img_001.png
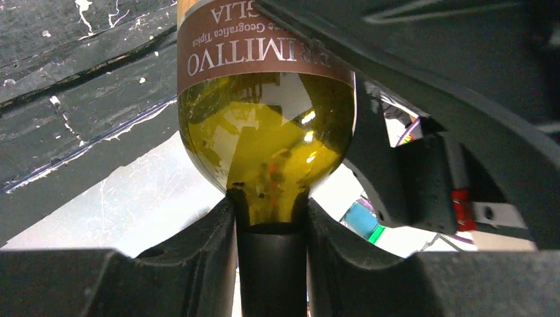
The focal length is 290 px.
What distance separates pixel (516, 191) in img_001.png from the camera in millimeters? 77 mm
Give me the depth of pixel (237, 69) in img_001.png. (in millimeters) 89 mm
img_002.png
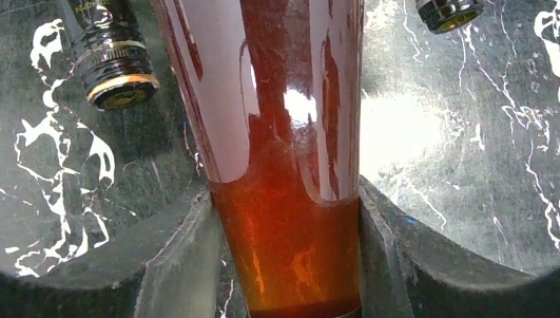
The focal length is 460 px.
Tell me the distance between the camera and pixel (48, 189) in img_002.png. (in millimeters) 251 mm
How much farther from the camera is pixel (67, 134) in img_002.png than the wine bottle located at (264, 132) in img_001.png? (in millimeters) 163 mm
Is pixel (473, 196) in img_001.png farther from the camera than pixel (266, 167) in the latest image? yes
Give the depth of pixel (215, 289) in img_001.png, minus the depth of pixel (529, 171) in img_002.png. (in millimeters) -202 mm
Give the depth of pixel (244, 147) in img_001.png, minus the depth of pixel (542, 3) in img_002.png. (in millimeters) -208 mm
